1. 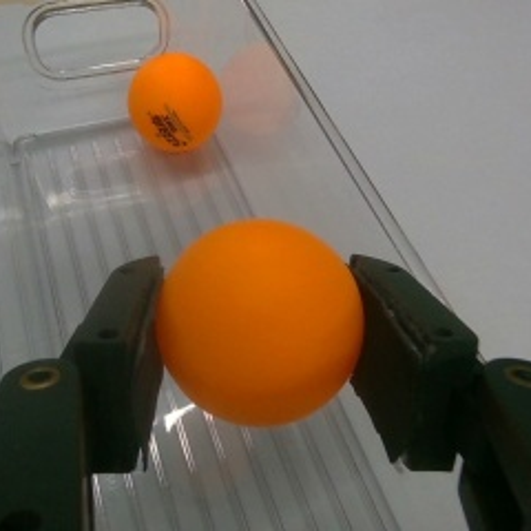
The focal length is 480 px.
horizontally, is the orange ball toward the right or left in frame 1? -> left
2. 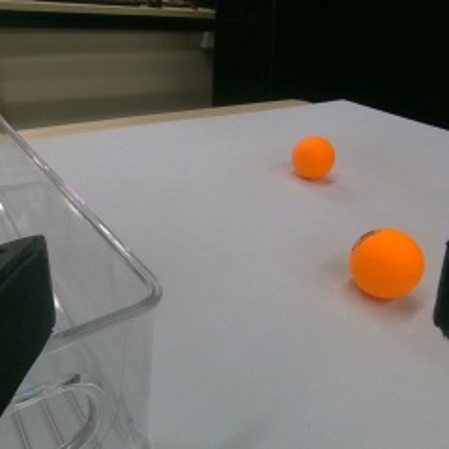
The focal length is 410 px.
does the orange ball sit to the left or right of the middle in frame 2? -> right
